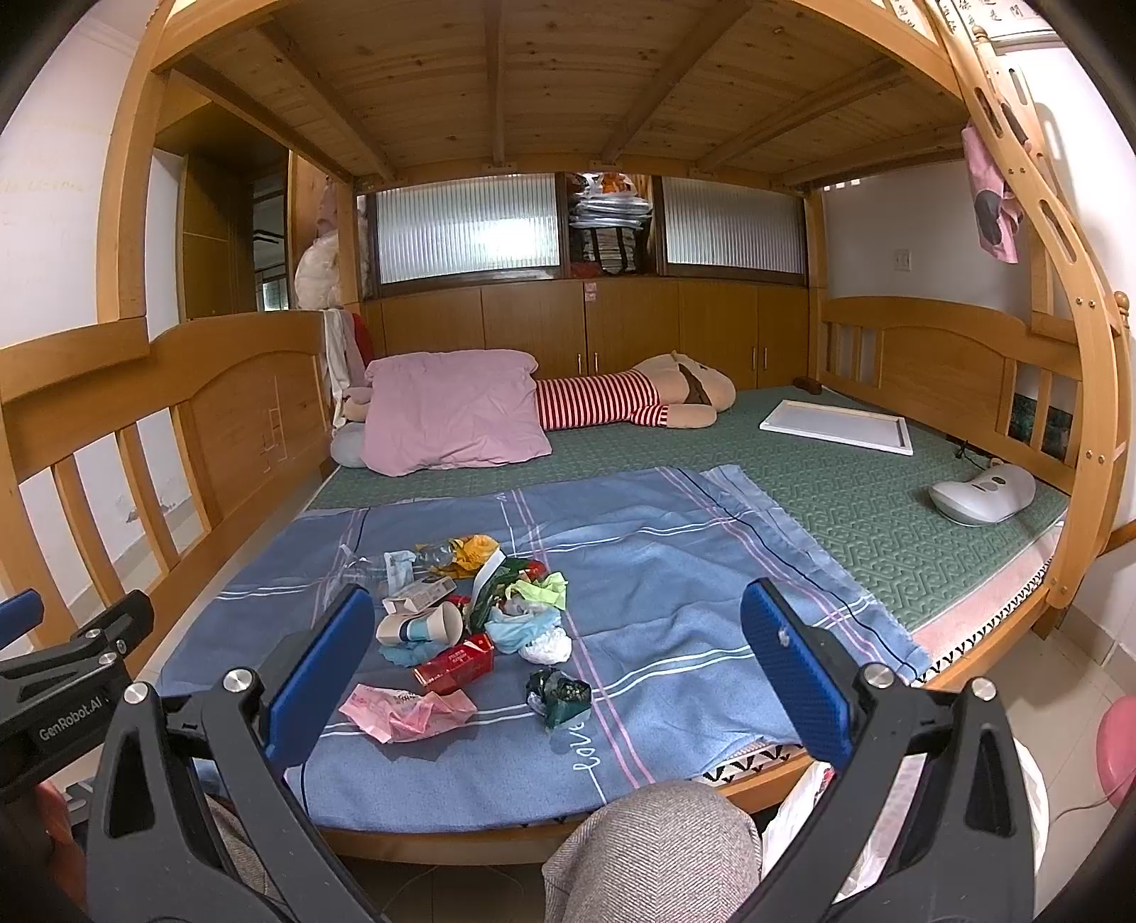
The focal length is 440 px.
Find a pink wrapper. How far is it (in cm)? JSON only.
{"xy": [396, 716], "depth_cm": 34.1}
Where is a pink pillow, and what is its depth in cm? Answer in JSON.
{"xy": [463, 408], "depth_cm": 114.0}
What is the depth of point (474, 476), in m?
1.028
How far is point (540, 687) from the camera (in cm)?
38.0
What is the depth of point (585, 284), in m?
1.567
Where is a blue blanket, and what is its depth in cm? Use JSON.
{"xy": [657, 552], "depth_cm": 66.2}
